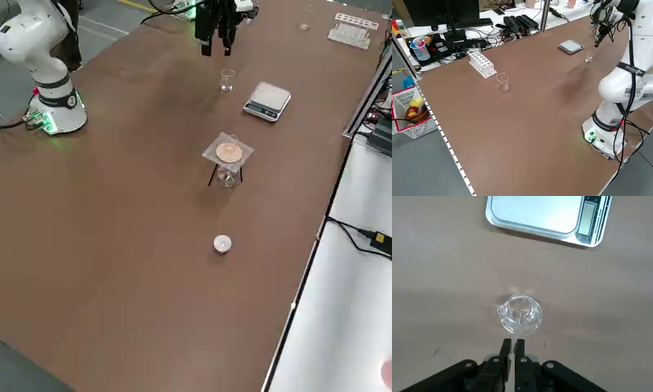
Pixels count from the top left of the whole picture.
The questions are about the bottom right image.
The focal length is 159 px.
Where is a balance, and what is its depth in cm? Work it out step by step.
Pixel: (539, 212)
Edge pixels: (488, 221), (606, 221)
Apparent span = 606 - 488 = 118 px
Physical span ≈ 20.2 cm
Depth = focal length · physical span / apparent span = 159 · 20.2 / 118 = 27.2 cm
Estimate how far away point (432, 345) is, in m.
0.292
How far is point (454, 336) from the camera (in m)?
0.293
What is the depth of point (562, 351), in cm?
31.4
